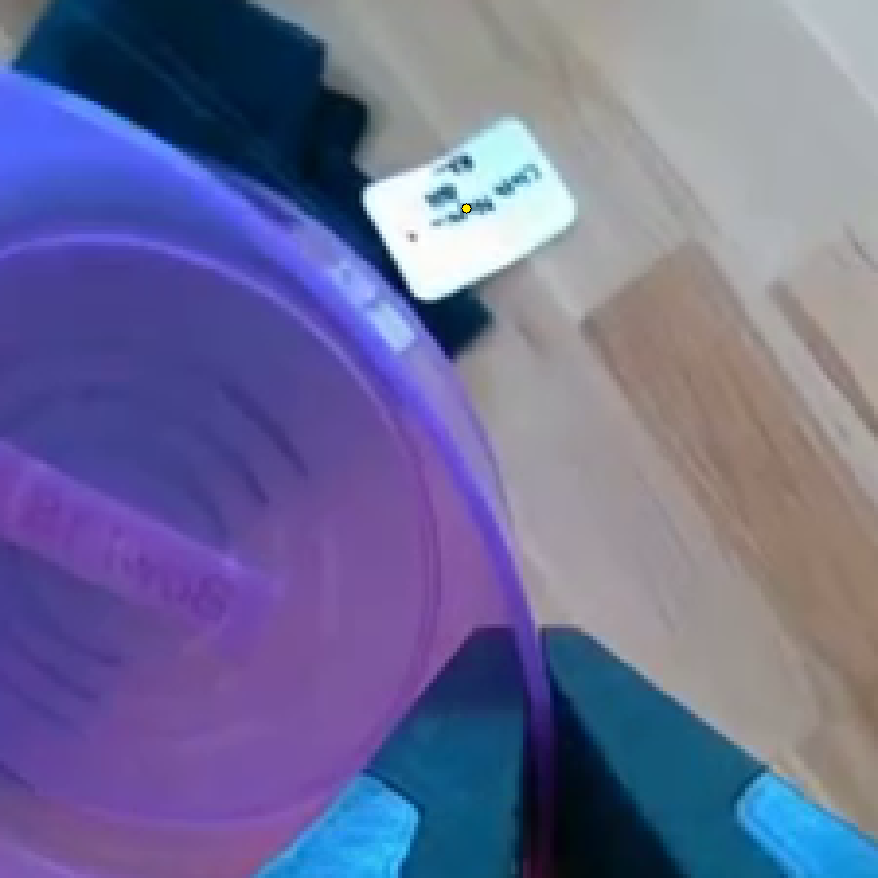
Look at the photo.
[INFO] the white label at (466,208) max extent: 49 millimeters
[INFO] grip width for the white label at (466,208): 35 millimeters
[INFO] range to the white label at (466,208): 307 millimeters
